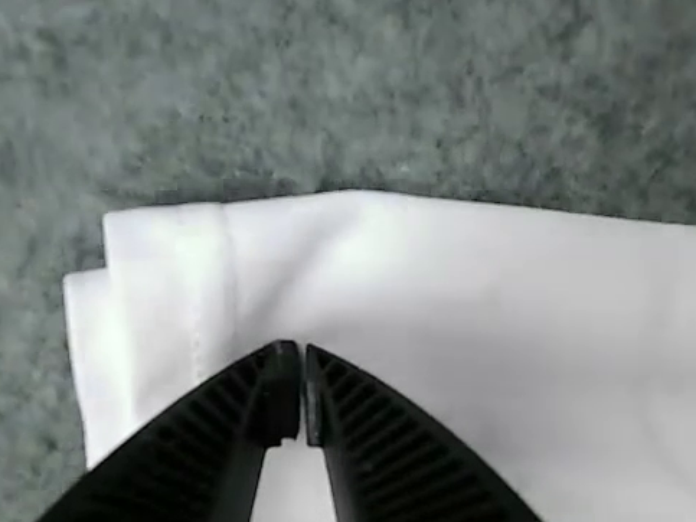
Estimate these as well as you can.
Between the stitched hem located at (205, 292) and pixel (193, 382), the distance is 1.9 cm.
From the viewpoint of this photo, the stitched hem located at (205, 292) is 12.6 cm away.
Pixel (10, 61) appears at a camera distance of 12.0 cm.
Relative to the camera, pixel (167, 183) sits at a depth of 12.6 cm.
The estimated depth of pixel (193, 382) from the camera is 12.9 cm.
